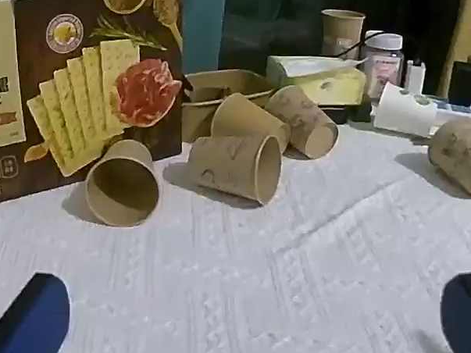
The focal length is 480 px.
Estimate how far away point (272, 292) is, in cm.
39.1
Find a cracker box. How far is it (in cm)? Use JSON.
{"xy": [26, 63], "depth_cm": 44.3}
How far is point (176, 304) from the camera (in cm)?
36.8
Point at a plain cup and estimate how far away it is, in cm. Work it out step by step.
Location: (239, 165)
Endpoints: (187, 162), (280, 170)
Apparent size = √((280 − 187)² + (170 − 162)²) = 93 px
Actual size ≈ 10.4 cm
Depth = focal length × actual size ÷ apparent size = 480 × 10.4 ÷ 93 = 53.7 cm
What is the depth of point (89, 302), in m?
0.359
